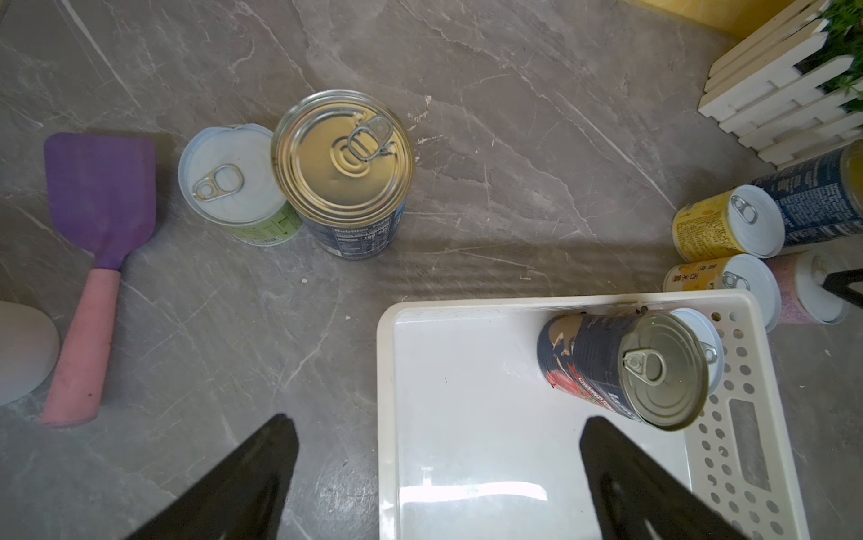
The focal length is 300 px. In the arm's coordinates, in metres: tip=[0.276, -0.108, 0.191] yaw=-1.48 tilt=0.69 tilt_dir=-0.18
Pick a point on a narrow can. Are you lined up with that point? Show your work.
Narrow can: pixel (343, 150)
Where the gripper would land if lowered straight down: (399, 376)
Error right in the image ≈ -0.040 m
Error up in the image ≈ 0.133 m
Image right, in the arm's axes = (cos(yaw), sin(yaw)) = (cos(-1.48), sin(-1.48)) = (0.091, -0.996)
Image up, in the arm's axes = (-sin(yaw), cos(yaw)) = (0.996, 0.091)
Move = error right × image right + error up × image up = -0.040 × (0.091, -0.996) + 0.133 × (0.996, 0.091) = (0.129, 0.052) m
Target = tip + move = (0.276, -0.108) + (0.129, 0.052) = (0.405, -0.056) m
Length of the move = √(0.129² + 0.052²) = 0.139 m
Lined up (within 0.02 m)? 0.139 ≥ 0.02, so no
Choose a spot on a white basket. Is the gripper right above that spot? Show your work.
White basket: pixel (481, 471)
Where the gripper would land if lowered straight down: (399, 376)
Error right in the image ≈ 0.085 m
Error up in the image ≈ -0.092 m
Image right, in the arm's axes = (cos(yaw), sin(yaw)) = (cos(-1.48), sin(-1.48)) = (0.091, -0.996)
Image up, in the arm's axes = (-sin(yaw), cos(yaw)) = (0.996, 0.091)
Move = error right × image right + error up × image up = 0.085 × (0.091, -0.996) + (-0.092) × (0.996, 0.091) = (-0.084, -0.093) m
Target = tip + move = (0.276, -0.108) + (-0.084, -0.093) = (0.192, -0.201) m
Length of the move = √((-0.084)² + (-0.093)²) = 0.125 m
Lined up (within 0.02 m)? 0.125 ≥ 0.02, so no
